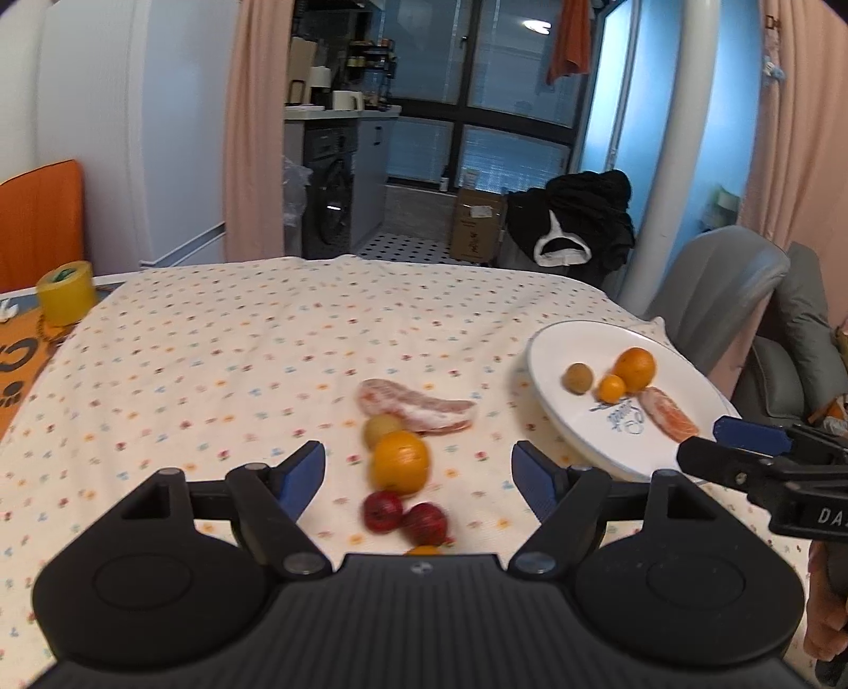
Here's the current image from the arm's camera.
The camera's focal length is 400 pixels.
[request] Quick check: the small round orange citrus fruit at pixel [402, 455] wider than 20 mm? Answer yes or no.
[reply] yes
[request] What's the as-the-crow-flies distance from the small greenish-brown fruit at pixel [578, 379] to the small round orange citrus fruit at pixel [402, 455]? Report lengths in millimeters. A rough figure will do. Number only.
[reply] 183
